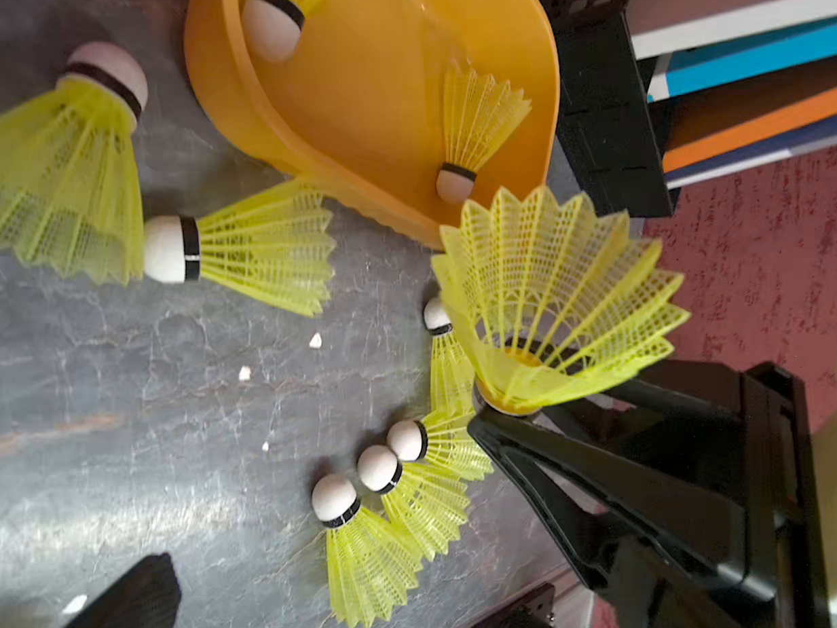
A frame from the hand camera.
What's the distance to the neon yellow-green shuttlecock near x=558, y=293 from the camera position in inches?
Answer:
5.4
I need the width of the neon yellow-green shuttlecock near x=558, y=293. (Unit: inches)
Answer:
2.4
